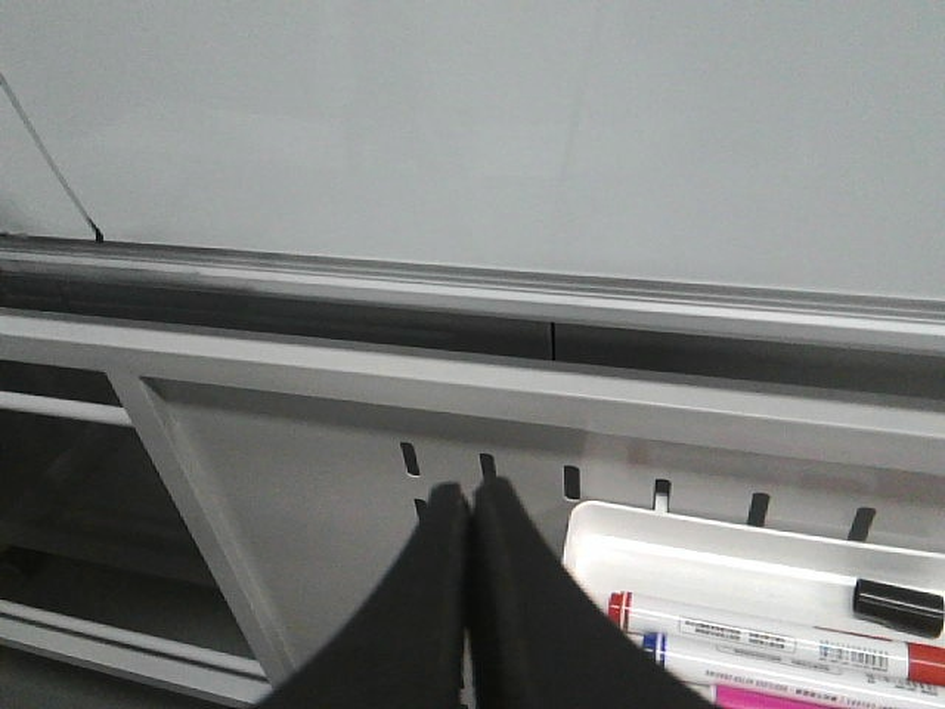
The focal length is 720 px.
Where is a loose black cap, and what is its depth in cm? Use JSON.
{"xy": [897, 603], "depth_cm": 30.0}
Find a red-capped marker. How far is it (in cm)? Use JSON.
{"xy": [768, 637], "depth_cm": 29.6}
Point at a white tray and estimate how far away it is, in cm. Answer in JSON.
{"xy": [709, 554], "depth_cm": 33.1}
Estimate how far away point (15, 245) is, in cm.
31.9
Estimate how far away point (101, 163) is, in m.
0.278
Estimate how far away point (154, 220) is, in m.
0.289
